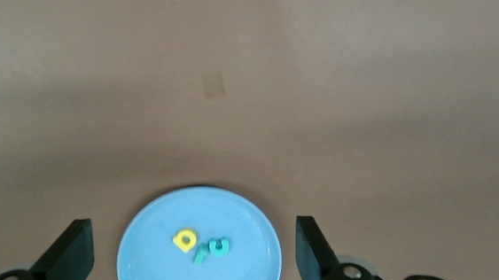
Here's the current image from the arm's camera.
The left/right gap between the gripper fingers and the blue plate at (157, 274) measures 66 mm to the left.
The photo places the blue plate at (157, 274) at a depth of 427 mm.
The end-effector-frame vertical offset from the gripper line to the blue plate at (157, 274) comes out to 183 mm down.
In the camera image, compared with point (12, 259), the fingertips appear higher.
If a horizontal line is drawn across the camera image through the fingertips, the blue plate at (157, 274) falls below it.
